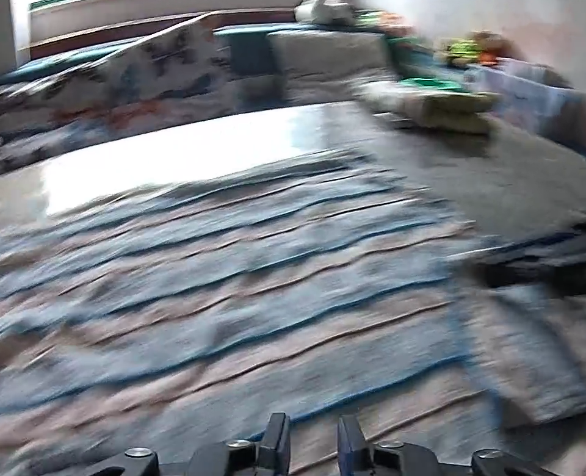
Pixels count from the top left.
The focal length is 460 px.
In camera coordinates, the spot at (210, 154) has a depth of 0.51 m.
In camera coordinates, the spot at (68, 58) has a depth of 1.67 m.
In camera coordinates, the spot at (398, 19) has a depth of 2.39 m.
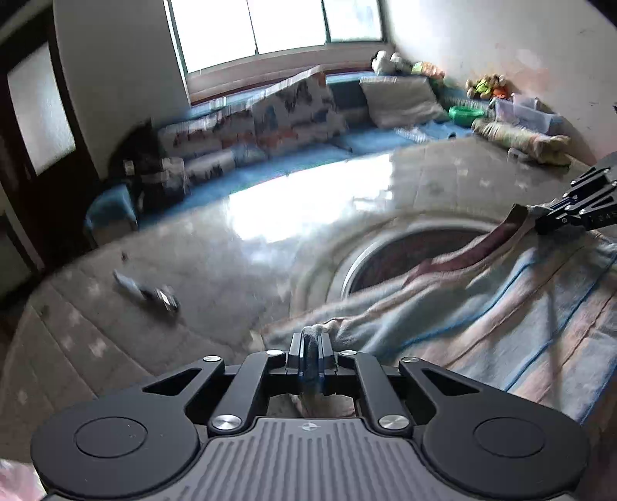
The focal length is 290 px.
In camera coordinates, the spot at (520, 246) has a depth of 0.24 m.
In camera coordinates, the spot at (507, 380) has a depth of 0.16 m.
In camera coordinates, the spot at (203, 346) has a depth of 0.25 m.
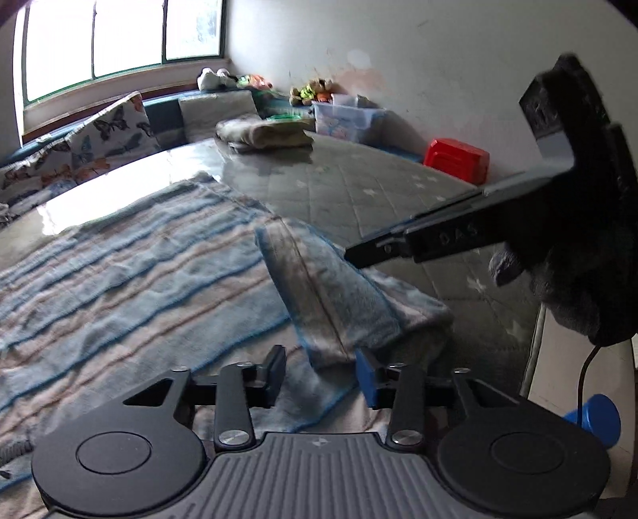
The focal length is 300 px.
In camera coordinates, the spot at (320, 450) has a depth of 0.06 m.
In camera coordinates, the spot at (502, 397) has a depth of 0.07 m.
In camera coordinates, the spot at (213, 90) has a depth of 1.83 m.
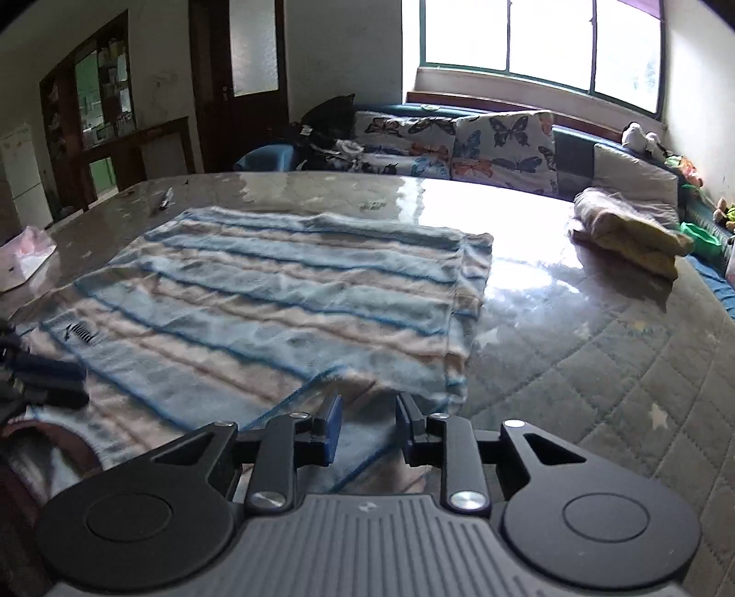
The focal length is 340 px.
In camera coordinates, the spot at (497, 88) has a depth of 1.93 m.
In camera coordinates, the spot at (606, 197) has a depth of 0.40 m.
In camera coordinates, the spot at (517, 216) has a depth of 0.42 m.
